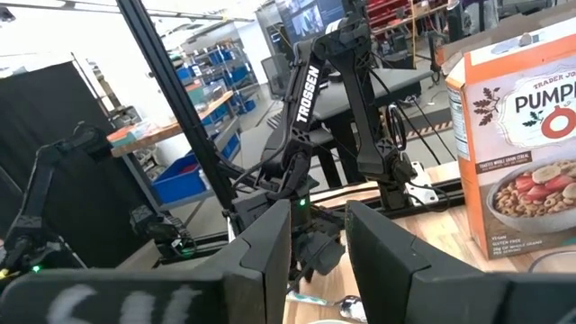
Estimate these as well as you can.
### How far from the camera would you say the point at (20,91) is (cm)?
Roughly 209.5 centimetres from the viewpoint.

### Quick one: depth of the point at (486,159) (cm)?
Roughly 39.9 centimetres.

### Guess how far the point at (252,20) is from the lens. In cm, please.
Roughly 526.3 centimetres from the viewpoint.

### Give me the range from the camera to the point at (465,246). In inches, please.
It's 20.0 inches away.

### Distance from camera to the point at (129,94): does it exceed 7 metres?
no

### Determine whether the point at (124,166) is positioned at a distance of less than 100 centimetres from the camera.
no

